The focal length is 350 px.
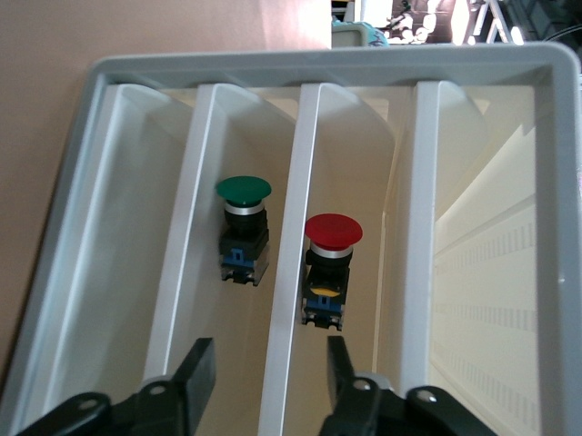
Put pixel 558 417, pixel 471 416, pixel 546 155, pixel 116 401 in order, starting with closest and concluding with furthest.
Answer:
pixel 471 416
pixel 558 417
pixel 546 155
pixel 116 401

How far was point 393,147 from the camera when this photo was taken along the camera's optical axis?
27.2cm

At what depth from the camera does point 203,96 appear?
21.9 cm

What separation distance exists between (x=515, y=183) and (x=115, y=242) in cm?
26.5

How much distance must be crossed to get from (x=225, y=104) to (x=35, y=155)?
0.116 m

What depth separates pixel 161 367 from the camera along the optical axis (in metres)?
0.189

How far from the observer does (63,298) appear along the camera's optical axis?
0.678ft

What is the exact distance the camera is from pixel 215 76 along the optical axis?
221 millimetres

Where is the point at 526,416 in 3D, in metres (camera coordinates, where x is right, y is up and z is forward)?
(0.119, -0.100, 0.180)

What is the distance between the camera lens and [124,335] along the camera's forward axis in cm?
25.8

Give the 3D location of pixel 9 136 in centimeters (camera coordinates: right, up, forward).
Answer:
(-15.2, 4.6, 18.7)

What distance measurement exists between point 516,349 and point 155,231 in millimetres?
264

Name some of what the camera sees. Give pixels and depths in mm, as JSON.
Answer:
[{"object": "button", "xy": [332, 263], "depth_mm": 228}]

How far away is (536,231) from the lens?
0.176m

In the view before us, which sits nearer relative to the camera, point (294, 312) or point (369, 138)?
point (294, 312)

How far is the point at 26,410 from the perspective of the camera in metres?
0.194

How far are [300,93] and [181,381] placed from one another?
0.165 m

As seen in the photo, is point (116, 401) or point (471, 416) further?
point (116, 401)
